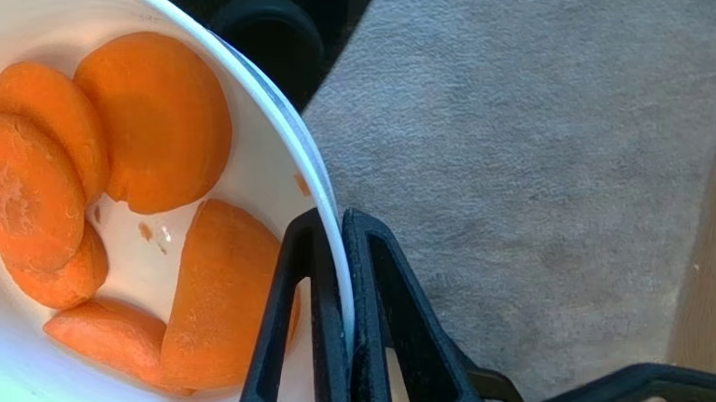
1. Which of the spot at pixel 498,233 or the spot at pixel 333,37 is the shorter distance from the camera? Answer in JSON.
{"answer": "spot at pixel 333,37"}
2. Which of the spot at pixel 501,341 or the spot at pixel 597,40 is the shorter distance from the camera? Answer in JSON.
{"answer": "spot at pixel 597,40"}
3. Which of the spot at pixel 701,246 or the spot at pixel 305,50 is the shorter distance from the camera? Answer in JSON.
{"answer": "spot at pixel 305,50"}
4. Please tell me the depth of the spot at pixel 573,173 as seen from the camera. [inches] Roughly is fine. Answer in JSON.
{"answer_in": 32}
